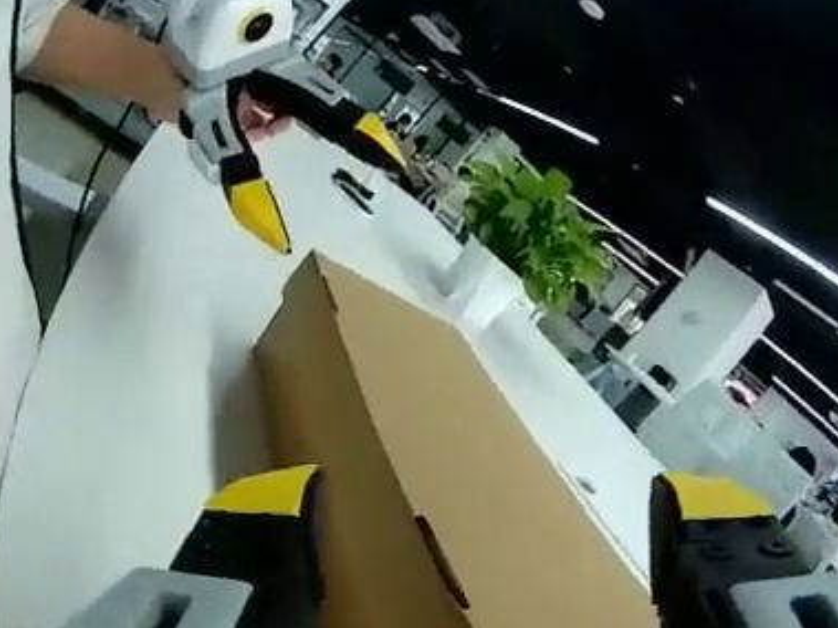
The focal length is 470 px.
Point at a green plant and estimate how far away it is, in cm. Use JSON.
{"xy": [520, 213], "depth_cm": 82.8}
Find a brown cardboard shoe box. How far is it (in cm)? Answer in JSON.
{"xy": [483, 602], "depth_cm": 13.0}
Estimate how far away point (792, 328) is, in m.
4.677
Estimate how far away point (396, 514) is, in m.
0.160
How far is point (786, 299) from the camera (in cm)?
443.1
